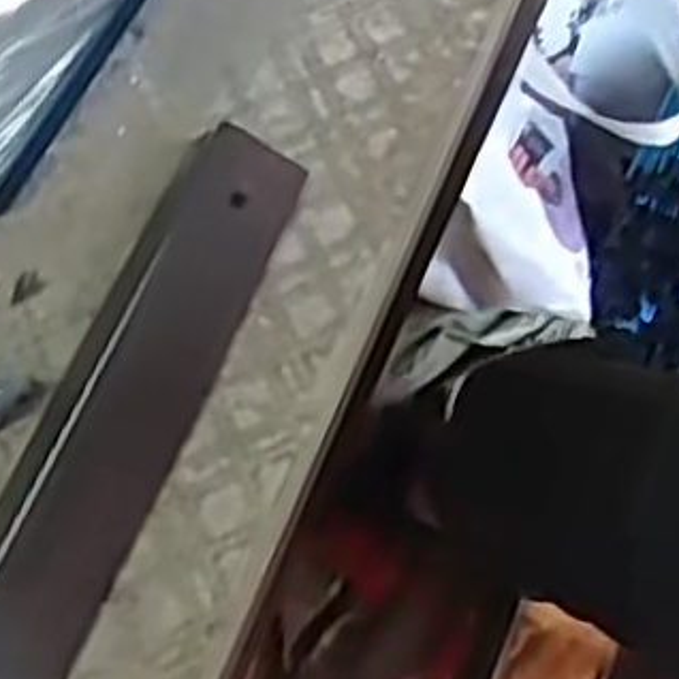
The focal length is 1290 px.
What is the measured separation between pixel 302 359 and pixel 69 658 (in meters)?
0.12

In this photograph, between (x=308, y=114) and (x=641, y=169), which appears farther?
(x=641, y=169)

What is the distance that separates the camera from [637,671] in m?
0.99

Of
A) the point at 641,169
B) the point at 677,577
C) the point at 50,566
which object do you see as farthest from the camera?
the point at 677,577

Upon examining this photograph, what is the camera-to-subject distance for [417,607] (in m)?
1.03

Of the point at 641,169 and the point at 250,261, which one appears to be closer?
the point at 250,261

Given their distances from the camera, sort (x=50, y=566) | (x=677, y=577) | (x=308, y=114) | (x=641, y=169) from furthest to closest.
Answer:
1. (x=677, y=577)
2. (x=641, y=169)
3. (x=308, y=114)
4. (x=50, y=566)

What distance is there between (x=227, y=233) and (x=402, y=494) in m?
0.58

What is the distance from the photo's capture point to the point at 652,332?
100.3 cm

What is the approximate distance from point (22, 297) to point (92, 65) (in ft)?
0.32

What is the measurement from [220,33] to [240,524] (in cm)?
19.7

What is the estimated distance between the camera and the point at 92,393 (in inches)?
16.77

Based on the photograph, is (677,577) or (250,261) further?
(677,577)

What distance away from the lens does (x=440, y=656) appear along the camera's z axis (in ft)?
3.39

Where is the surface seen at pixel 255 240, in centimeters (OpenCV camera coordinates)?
(-2.9, -3.4, 44.8)

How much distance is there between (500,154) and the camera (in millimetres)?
894

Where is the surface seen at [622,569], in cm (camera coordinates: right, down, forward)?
(21.7, 17.6, 97.5)

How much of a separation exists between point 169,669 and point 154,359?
100 millimetres

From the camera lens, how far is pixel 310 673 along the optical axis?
106.2 cm

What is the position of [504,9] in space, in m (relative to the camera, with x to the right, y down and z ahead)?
(0.061, -0.121, 0.466)

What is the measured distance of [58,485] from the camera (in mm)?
416

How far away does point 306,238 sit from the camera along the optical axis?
1.477 ft

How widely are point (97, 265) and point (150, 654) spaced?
0.14 m
